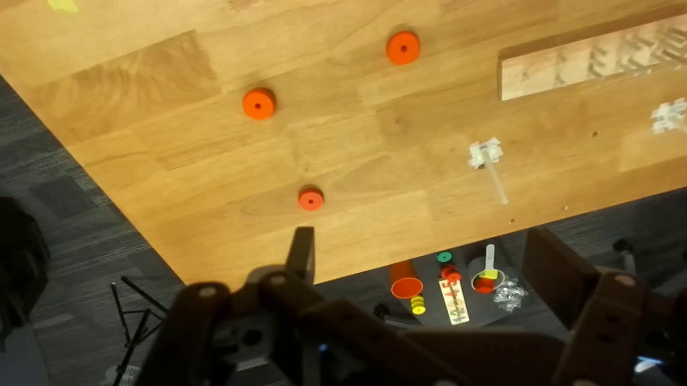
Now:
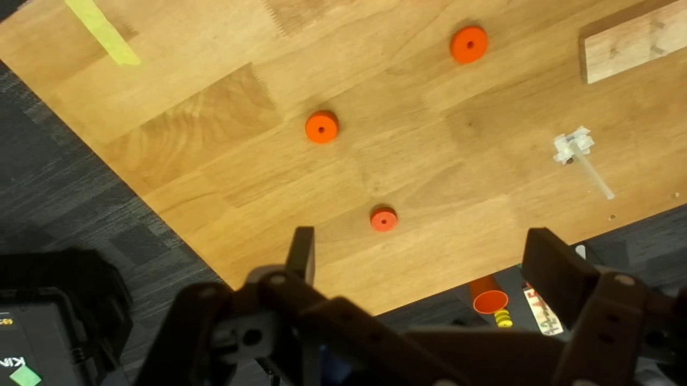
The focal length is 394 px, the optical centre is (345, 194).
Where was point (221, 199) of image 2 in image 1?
[152, 160]
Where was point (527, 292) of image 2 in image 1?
[441, 282]
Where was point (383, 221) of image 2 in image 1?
[310, 200]
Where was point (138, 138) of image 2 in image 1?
[68, 87]
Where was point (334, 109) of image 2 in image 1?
[273, 88]
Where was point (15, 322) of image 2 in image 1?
out of view
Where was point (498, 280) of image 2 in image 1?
[416, 267]
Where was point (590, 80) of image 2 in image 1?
[504, 98]
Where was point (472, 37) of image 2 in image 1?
[406, 42]
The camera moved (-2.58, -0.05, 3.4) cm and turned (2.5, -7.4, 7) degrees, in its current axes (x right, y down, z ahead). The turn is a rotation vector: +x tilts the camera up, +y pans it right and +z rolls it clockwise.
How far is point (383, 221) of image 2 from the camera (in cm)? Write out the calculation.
Match in image 1: (310, 200)
Lens distortion: small
With the camera's turn undone = (310, 200) rotated by (-2.5, 7.4, -7) degrees = (363, 218)
Parallax in x = 363 − 383 = -20 px
Pixels from centre = 363 − 345 = 18 px
Depth = (focal length × move right − pixels from centre × move ahead) / parallax = (394 × (-2.58) − 18 × 3.4) / (-20) = (-1016.52 − 61.2) / (-20) = -1077.72 / (-20) = 53.9 cm
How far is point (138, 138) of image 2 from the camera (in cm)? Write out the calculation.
Match in image 1: (68, 87)
Lens distortion: small
With the camera's turn undone = (68, 87) rotated by (-2.5, 7.4, -7) degrees = (131, 141)
Parallax in x = 131 − 138 = -7 px, too small to triangulate
Depth by eye ≈ 47.0 cm
